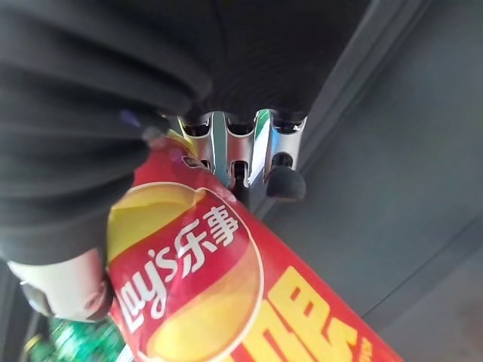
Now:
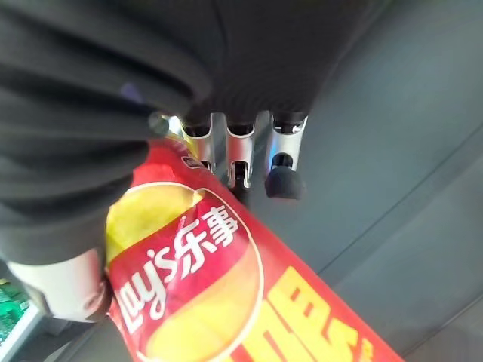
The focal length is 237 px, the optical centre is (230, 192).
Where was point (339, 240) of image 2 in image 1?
[399, 274]
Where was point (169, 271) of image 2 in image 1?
moved
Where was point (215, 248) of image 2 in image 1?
moved
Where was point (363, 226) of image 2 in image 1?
[426, 259]
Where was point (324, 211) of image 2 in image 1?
[379, 244]
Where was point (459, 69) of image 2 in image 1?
out of view
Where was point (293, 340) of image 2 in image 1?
moved
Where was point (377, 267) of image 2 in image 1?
[446, 302]
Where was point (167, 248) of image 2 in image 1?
moved
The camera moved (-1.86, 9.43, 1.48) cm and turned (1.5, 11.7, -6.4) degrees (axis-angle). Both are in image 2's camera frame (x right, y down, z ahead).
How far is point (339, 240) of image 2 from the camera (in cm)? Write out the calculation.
Match in image 1: (399, 274)
Lens distortion: small
Corrected for the turn = (399, 274) rotated by (-1.5, -11.7, 6.4) degrees = (327, 286)
Disparity in y = 286 - 240 = 46 px
Pixels from centre = 286 - 192 = 94 px
Depth = (focal length * move down - pixels from centre * move ahead) / disparity = (237 * 9.43 - 94 * 1.48) / 46 = (2234.91 - 139.12) / 46 = 2095.79 / 46 = 45.6 cm
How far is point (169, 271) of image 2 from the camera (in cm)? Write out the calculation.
Match in image 1: it moved, so can't triangulate
Depth ≈ 7.8 cm
